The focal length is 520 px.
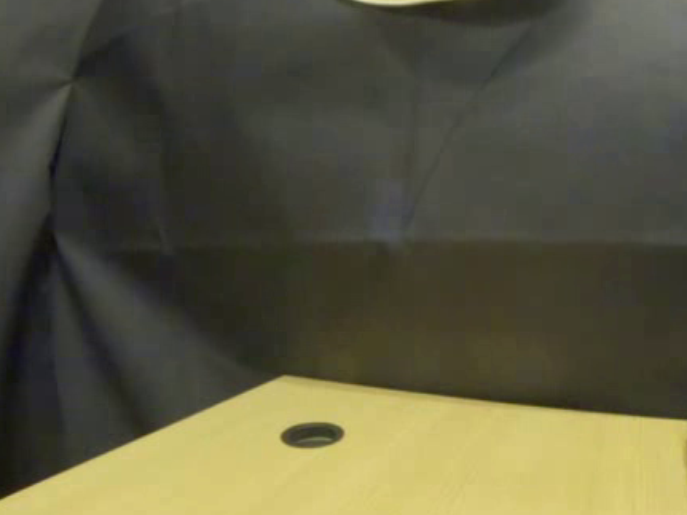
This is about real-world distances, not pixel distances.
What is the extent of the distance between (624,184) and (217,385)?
546 mm

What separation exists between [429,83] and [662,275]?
31.9 cm

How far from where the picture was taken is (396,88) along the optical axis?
20.27 inches

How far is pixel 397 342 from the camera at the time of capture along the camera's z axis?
1.716ft

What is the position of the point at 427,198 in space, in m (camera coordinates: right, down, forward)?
(0.081, -0.067, 0.493)

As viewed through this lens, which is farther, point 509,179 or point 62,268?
point 62,268

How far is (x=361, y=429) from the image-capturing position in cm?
42.9

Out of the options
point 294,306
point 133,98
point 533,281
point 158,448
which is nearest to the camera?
point 158,448

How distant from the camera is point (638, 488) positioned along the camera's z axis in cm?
27.1

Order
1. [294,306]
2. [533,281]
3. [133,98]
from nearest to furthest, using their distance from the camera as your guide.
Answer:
[533,281], [294,306], [133,98]

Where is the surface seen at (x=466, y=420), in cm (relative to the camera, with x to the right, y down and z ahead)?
(11.1, 17.2, 43.6)

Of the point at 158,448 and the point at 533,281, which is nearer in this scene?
the point at 158,448

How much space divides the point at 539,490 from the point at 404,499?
96 mm

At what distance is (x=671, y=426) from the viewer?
1.202ft

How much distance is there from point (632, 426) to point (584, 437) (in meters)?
0.059

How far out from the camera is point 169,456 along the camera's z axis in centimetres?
38.3

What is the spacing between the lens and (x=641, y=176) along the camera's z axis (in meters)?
0.391

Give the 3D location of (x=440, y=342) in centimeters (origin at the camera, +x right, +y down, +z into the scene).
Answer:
(9.8, 9.7, 49.8)

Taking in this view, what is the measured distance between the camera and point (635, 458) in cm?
32.0

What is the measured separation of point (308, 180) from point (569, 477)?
1.383 feet

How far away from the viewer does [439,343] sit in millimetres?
499

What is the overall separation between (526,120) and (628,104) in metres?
0.099
